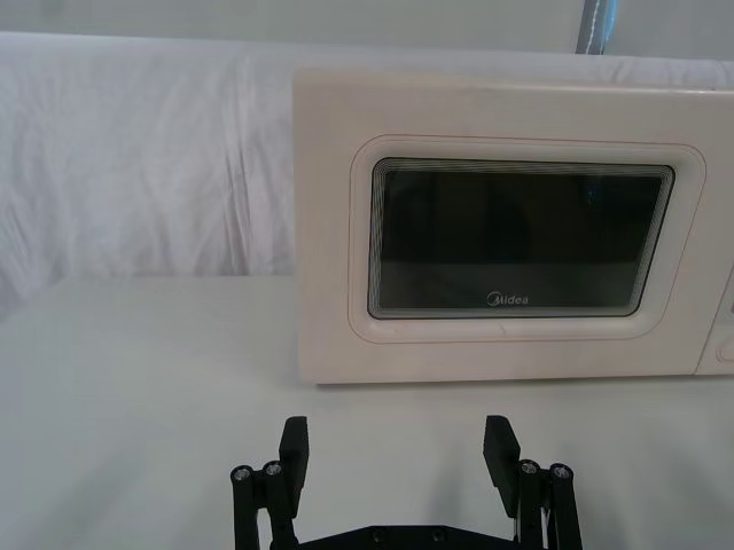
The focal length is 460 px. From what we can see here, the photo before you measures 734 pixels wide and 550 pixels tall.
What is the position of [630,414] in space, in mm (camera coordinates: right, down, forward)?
(214, 114, 371)

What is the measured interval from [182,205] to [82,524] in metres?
0.463

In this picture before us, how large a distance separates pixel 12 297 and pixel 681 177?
0.843 metres

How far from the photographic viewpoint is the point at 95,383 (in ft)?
1.296

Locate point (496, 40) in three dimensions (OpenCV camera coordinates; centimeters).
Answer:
(23.7, -44.5, 85.1)

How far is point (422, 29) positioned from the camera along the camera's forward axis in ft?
2.750

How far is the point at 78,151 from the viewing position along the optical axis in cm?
60.9

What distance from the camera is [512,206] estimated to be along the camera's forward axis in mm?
334

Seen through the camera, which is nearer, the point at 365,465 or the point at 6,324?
the point at 365,465

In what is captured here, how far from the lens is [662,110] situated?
31.0 centimetres

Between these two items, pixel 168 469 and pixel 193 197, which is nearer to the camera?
pixel 168 469

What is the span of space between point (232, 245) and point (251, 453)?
1.342 ft

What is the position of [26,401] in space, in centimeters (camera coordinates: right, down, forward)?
(-28.2, 10.3, 37.0)

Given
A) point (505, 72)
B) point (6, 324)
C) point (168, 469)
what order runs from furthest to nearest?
1. point (505, 72)
2. point (6, 324)
3. point (168, 469)

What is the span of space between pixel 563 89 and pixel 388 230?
0.150 m

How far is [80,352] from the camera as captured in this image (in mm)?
439

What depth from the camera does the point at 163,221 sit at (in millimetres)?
654

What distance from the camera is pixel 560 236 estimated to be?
13.72 inches

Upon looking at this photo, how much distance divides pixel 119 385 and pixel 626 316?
44.1cm

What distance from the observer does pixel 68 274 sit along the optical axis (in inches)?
26.19

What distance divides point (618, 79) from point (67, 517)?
30.84 inches

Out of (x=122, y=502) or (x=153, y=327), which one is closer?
(x=122, y=502)

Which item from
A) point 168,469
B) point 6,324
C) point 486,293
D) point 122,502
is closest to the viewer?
point 122,502
